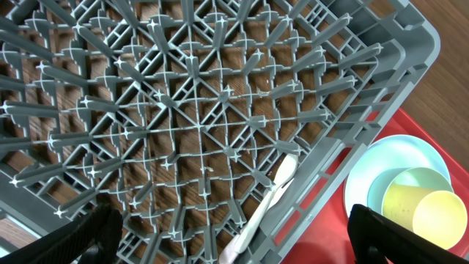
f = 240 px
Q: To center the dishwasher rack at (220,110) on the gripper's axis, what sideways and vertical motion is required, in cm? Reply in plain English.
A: In the gripper's frame, pointing the fingers straight at the dishwasher rack at (220,110) calls for a shift of 2.1 centimetres left and 5.0 centimetres down.
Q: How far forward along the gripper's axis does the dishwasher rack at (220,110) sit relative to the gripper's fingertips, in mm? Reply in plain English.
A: In the pointing direction, the distance still to close between the jaws and the dishwasher rack at (220,110) is 251 millimetres.
